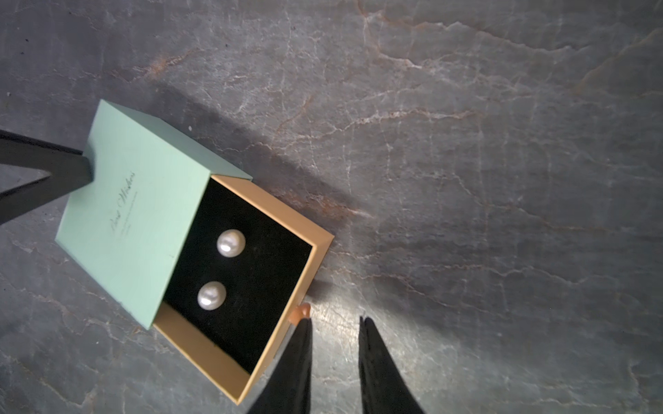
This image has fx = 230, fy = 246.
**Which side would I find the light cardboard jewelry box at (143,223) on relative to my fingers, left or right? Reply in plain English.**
For alignment with the light cardboard jewelry box at (143,223), the direction of travel is left.

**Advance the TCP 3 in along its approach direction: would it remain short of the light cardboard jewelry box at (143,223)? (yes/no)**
no

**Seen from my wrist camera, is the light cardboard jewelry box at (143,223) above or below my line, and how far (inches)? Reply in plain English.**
From the hand camera's perspective, the light cardboard jewelry box at (143,223) is offset from the gripper centerline by 0.9 in up.

